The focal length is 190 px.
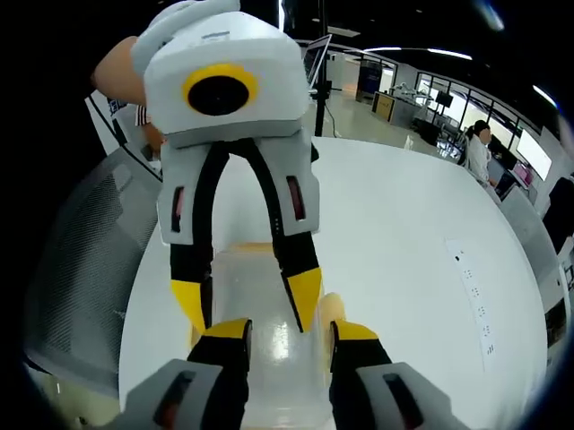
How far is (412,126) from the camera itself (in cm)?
313.0

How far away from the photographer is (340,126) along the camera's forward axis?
259.0 cm

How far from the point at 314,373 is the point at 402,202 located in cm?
37.0

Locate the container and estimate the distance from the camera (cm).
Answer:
(269, 357), 17.6 cm

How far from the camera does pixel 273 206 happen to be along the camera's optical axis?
11.2 centimetres

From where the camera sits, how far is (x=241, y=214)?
12.69 inches

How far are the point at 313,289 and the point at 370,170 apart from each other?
1.414ft

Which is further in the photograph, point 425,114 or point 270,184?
point 425,114

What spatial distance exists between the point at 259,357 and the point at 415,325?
210 millimetres

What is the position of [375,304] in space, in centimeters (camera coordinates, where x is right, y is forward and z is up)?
(11.7, 22.0, -10.1)

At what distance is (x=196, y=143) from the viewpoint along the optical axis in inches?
3.52

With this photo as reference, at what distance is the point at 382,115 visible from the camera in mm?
3267

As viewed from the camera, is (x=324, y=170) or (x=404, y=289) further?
(x=324, y=170)

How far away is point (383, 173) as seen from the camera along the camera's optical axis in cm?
44.2

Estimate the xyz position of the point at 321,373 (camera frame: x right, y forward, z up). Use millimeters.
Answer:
(37, 163, -161)

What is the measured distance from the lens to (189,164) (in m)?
0.093

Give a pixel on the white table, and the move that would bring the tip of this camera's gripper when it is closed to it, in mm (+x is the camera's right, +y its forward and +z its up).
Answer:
(404, 269), offset (172, 127, -9)

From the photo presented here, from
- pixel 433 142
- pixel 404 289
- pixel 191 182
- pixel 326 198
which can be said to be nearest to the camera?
pixel 191 182

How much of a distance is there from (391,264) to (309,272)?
0.211 meters
